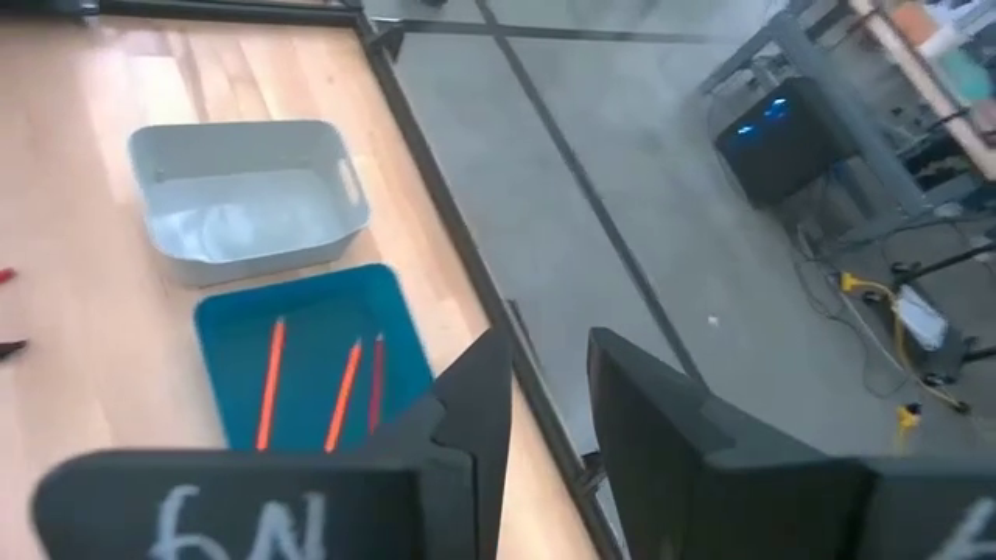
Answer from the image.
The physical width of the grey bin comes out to 20.8 cm.
